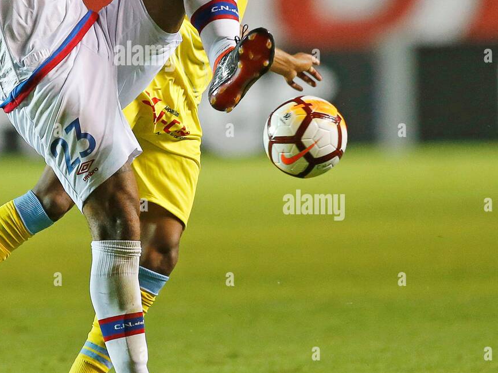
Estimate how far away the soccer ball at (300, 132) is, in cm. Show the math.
Edge pixels: (263, 137), (347, 137)
Actual size ≈ 28.5 cm
Size in pixels = 347 - 263 = 84 px
Focal length ≈ 2230 px
Depth = focal length * actual size / size in pixels = 2230 * 28.5 / 84 = 756.6 cm
